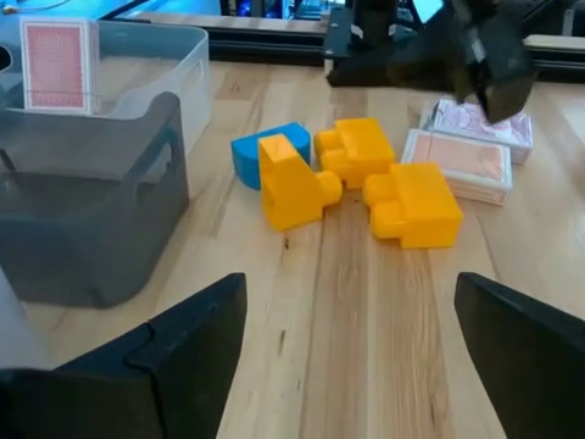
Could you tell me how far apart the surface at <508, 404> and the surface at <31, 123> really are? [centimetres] 36.8
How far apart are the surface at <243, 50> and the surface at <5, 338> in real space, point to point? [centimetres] 44.4
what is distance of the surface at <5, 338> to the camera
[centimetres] 17.9
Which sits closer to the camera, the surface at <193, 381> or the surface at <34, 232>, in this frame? surface at <193, 381>
